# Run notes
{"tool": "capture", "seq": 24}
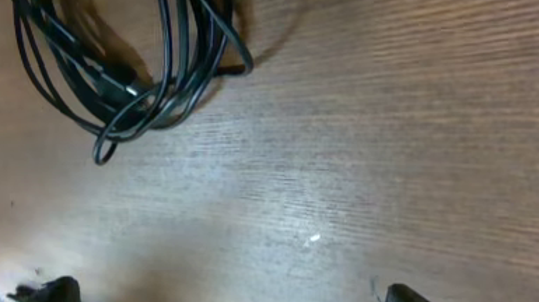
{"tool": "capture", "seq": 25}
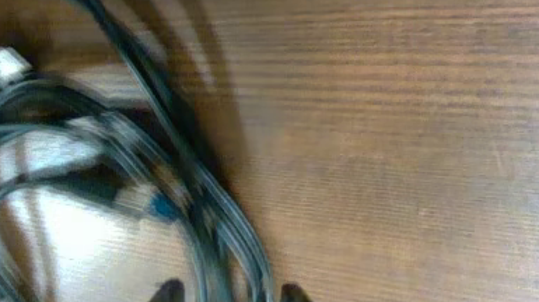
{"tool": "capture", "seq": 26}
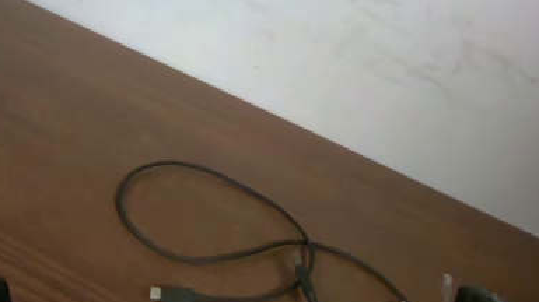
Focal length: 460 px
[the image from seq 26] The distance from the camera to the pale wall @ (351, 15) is 0.565 meters.
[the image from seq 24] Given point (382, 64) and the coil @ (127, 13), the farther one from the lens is the coil @ (127, 13).
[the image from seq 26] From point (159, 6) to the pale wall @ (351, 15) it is 0.252 meters.
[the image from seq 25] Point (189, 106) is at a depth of 0.120 meters.
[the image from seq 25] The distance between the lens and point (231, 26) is 0.108 meters.
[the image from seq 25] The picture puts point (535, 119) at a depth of 0.097 meters.
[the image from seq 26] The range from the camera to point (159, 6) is 0.597 meters.
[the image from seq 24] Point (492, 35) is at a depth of 0.136 meters.
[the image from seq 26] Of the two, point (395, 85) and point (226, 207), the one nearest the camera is point (226, 207).
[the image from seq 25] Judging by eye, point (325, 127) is 0.111 meters from the camera.
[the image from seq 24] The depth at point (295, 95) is 0.186 meters.
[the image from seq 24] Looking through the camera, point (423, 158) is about 0.168 meters away.
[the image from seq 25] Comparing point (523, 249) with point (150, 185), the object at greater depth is point (150, 185).
